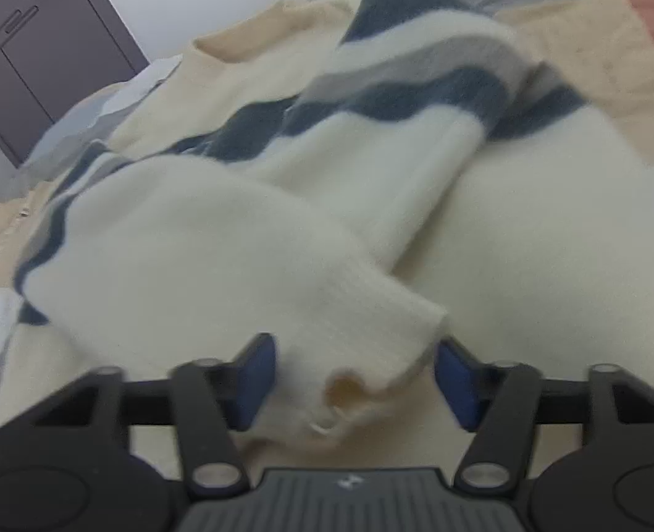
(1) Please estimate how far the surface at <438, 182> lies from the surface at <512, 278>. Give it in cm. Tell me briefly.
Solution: That's roughly 6.2 cm.
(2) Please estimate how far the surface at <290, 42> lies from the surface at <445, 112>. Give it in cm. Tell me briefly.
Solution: That's roughly 34.6 cm.
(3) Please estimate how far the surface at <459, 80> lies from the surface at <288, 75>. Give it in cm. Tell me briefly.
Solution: That's roughly 24.8 cm.
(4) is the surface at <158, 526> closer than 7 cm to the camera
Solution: Yes.
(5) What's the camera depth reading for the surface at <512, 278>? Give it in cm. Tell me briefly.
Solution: The surface at <512, 278> sits about 17.1 cm away.
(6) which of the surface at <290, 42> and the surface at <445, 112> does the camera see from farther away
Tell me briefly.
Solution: The surface at <290, 42> is farther.
